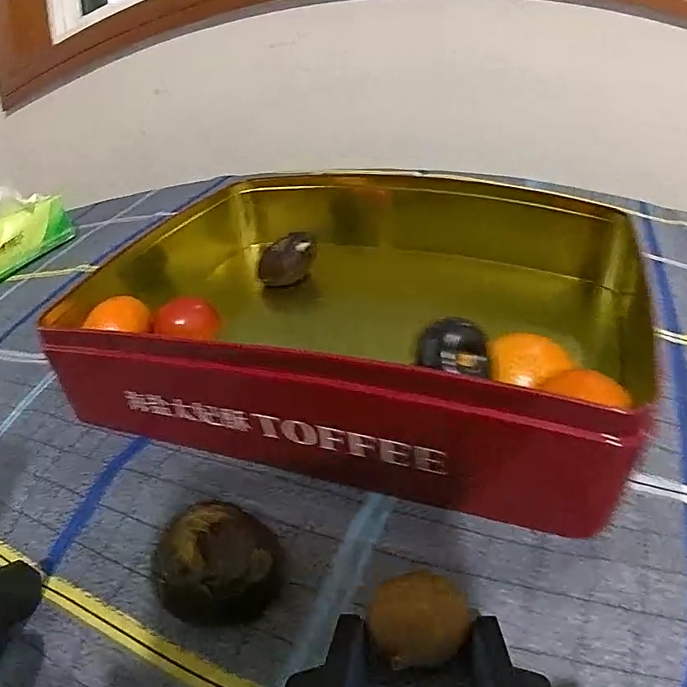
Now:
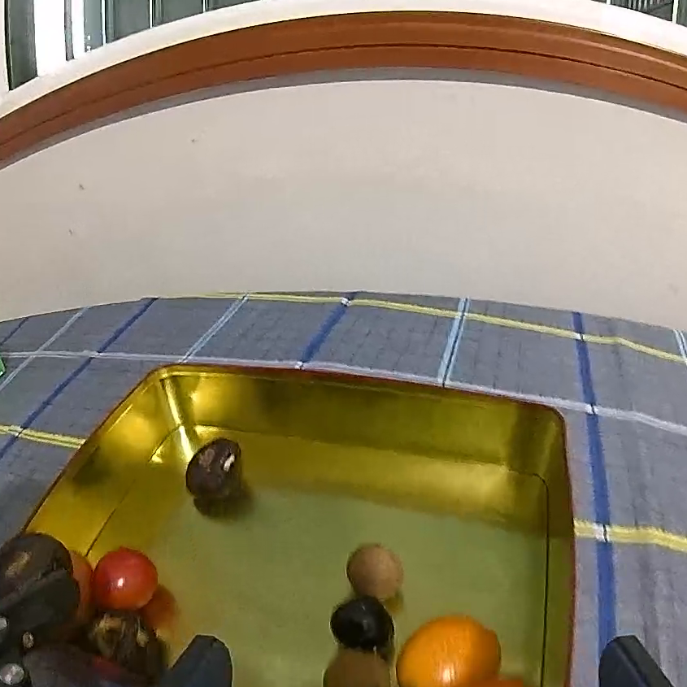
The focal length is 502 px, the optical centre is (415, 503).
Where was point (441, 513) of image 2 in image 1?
[512, 301]
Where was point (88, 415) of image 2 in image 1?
hidden
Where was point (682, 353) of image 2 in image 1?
out of view
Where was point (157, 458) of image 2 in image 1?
[226, 269]
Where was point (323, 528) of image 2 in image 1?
[394, 303]
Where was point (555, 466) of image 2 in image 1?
[624, 267]
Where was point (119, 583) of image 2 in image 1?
[179, 322]
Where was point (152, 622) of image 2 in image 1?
hidden
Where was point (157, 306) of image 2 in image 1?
[232, 181]
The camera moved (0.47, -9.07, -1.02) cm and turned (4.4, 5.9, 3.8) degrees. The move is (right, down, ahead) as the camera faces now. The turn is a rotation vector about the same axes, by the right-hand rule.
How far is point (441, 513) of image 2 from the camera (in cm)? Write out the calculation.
Match in image 1: (512, 301)
Lens distortion: too large to triangulate
Depth ≈ 25.5 cm
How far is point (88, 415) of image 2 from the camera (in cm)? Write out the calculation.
Match in image 1: hidden, so can't triangulate
Depth ≈ 31.1 cm
